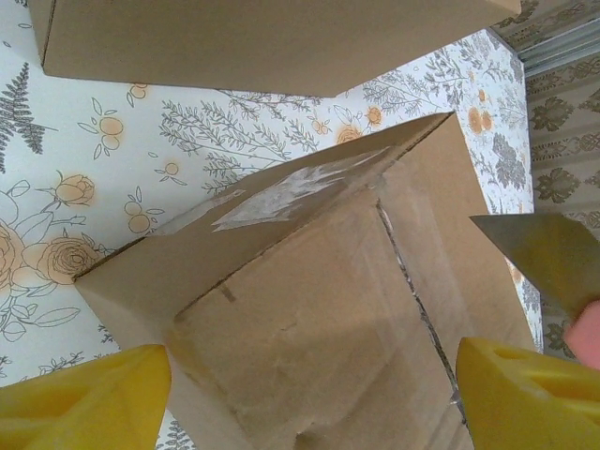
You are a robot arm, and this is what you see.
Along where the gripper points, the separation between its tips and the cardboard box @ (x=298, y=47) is 17.4 centimetres.
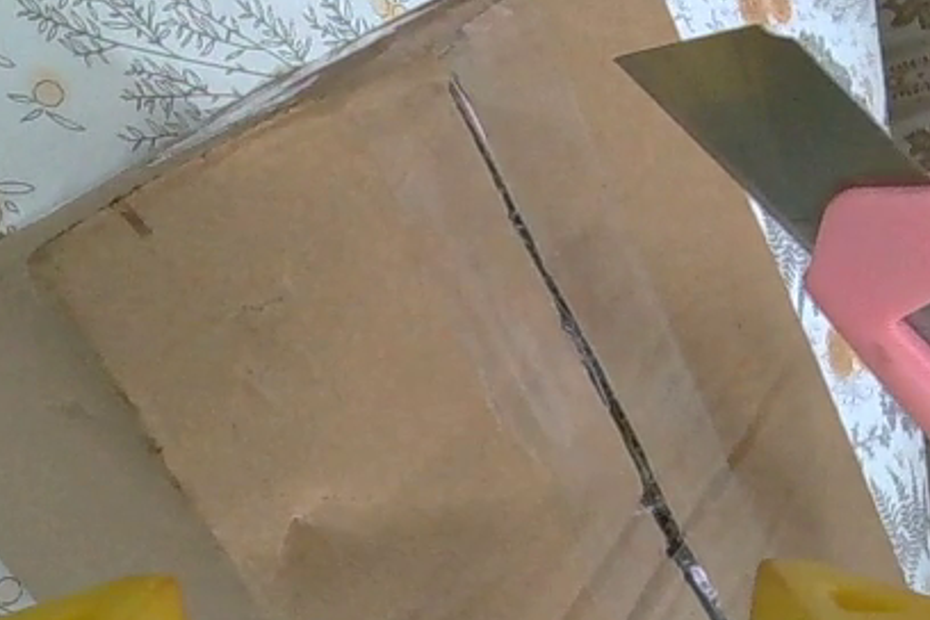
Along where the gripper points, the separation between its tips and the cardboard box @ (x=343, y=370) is 3.2 centimetres.
